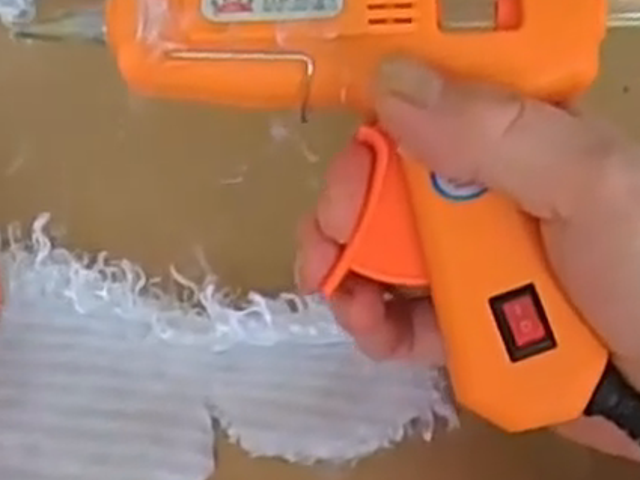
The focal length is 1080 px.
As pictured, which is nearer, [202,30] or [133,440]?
[202,30]

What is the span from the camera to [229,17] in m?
0.249

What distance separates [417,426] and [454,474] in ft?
0.056

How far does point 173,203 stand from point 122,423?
82 mm

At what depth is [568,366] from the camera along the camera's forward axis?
23.7 cm

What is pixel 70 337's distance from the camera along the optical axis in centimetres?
31.2

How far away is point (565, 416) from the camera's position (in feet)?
0.777

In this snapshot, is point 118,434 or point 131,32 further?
point 118,434

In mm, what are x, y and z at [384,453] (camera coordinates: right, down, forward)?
(18, 59, 293)

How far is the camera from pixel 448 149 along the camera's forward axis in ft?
0.758

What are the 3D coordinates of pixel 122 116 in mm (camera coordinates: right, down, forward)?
(-67, -42, 376)

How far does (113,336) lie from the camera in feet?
1.025

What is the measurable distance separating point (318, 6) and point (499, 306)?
0.258ft

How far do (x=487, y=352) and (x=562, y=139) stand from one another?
0.050m

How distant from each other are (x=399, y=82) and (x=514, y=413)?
0.251 feet

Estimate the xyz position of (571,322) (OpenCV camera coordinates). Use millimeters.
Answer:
(56, 18, 237)

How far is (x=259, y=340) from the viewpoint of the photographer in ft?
1.002

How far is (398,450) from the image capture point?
0.294 metres

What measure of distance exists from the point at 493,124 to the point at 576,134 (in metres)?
0.017

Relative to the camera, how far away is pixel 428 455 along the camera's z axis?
11.54 inches

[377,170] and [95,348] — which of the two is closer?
[377,170]
